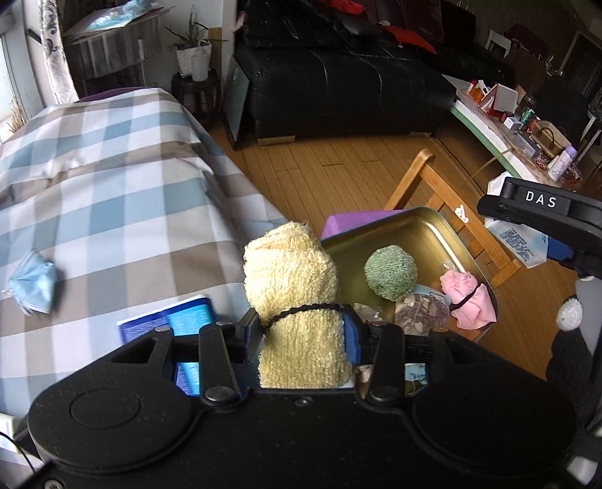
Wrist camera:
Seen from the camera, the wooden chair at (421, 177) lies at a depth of 40.0 cm.
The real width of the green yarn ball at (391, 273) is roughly 6.3 cm.
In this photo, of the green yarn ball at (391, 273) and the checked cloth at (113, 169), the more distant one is the checked cloth.
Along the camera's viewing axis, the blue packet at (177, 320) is 22.3 cm out.
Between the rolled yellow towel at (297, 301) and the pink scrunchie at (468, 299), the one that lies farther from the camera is the pink scrunchie.
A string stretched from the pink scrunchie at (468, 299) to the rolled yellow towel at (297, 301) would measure 28.3 cm.
